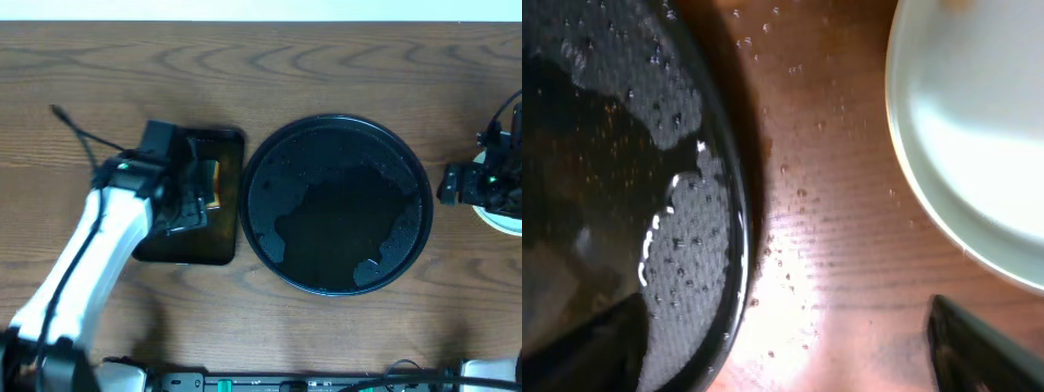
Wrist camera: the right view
Prompt: In its own camera frame, must the tool tip rise or drop to point straight at the pale mint plate at (1027,144)?
Response: up

Prompt: In the photo, does the pale mint plate at (1027,144) appear to the left of the hand? Yes or no?
Response: No

Prompt: Forward distance along the approach axis, fingertips to the pale mint plate at (1027,144)? (Unit: metres) Digits only.
Response: 0.080

